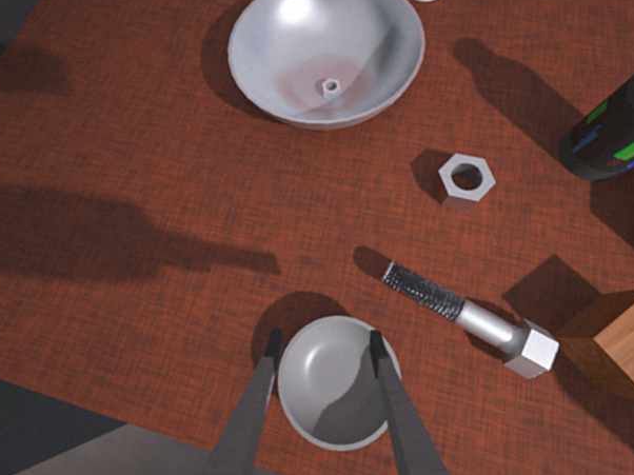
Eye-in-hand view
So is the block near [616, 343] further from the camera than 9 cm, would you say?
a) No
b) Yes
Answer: b) Yes
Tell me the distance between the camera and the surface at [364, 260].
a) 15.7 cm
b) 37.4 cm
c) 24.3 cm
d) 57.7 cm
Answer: c) 24.3 cm
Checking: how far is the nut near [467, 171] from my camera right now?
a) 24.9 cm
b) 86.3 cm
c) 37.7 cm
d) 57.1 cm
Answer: a) 24.9 cm
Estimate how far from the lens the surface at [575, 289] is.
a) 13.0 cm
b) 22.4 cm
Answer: b) 22.4 cm
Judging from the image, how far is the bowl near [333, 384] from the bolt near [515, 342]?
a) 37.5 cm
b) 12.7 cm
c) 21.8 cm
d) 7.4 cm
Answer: b) 12.7 cm
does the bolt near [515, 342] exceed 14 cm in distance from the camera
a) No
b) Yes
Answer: b) Yes
